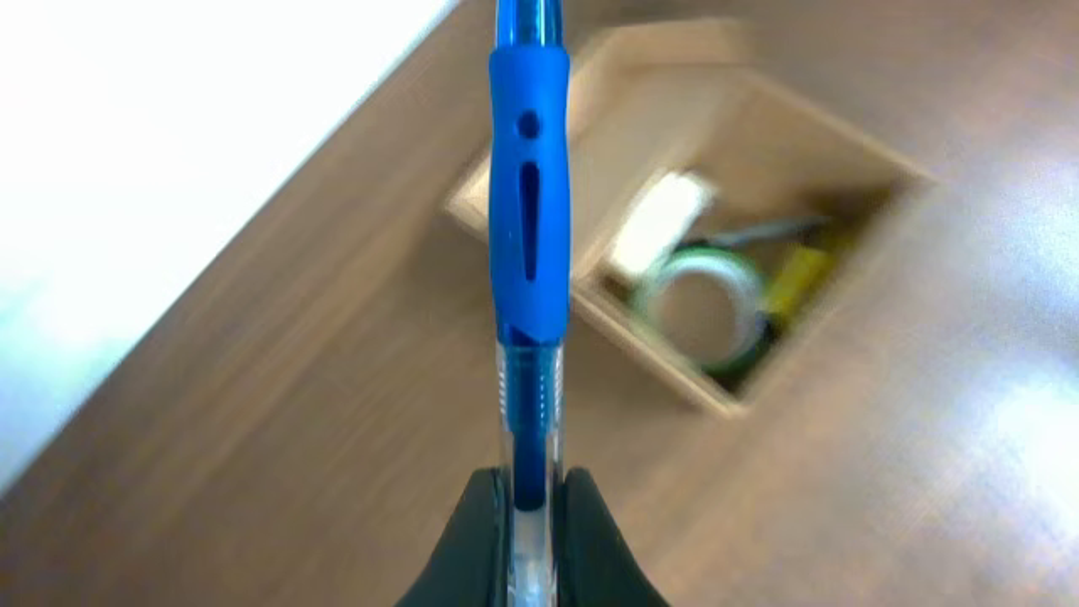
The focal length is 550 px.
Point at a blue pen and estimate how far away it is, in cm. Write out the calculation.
Position in the image: (530, 59)
Opposite edges: (494, 302), (569, 302)
Size in pixels = 569 - 494 = 75 px
Real size ≈ 1.0 cm
Depth = focal length × real size / size in pixels = 550 × 1.0 / 75 = 7.3 cm
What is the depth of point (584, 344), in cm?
44.8
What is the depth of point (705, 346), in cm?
41.6
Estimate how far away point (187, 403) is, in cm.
49.5
